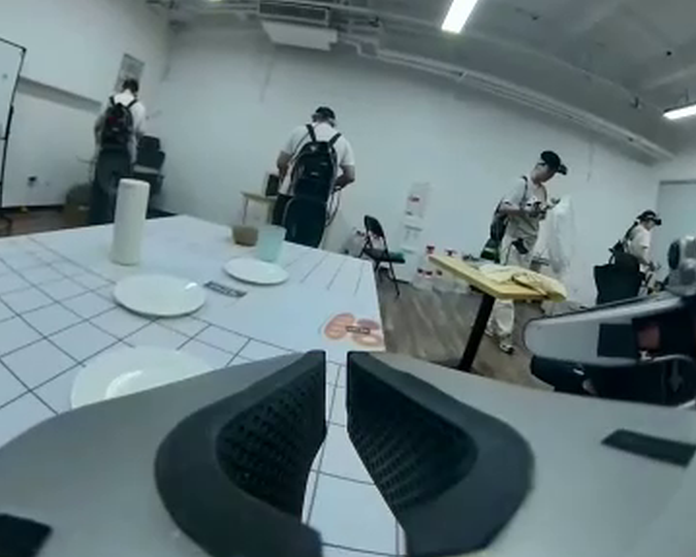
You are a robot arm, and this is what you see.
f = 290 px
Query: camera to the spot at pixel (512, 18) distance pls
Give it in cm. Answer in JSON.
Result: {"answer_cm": 248.9}
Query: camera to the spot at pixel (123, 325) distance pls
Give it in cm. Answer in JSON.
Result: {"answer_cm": 35.9}
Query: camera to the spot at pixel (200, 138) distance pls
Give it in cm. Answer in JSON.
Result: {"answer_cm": 371.3}
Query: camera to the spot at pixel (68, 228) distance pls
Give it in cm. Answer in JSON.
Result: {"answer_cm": 246.4}
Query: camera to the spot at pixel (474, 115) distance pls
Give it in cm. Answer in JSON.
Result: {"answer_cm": 346.7}
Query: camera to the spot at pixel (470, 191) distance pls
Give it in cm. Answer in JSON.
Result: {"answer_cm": 373.4}
